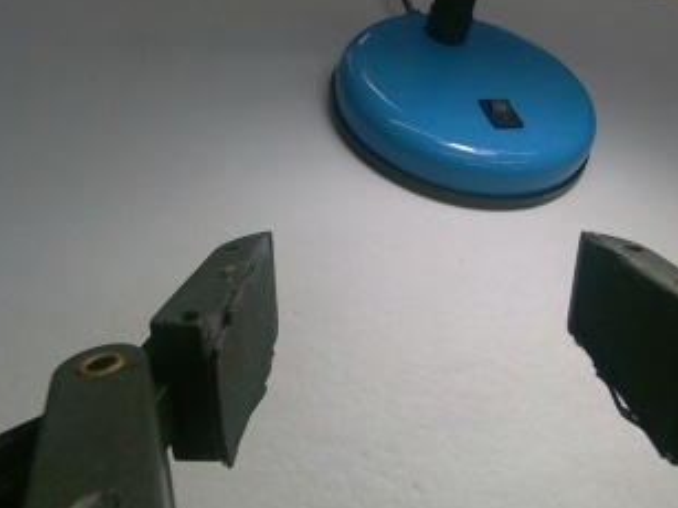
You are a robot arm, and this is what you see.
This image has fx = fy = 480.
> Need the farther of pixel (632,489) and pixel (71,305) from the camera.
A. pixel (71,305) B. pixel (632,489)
A.
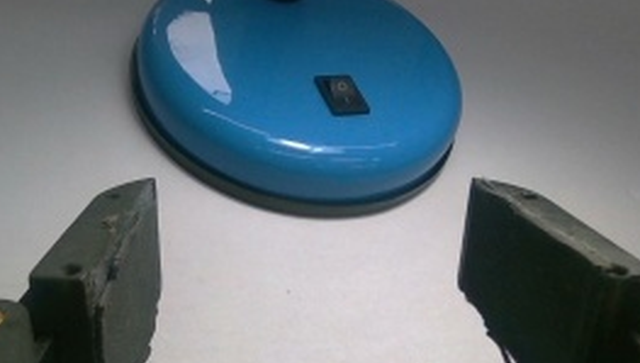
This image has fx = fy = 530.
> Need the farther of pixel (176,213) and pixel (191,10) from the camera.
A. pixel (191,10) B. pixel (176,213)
A.
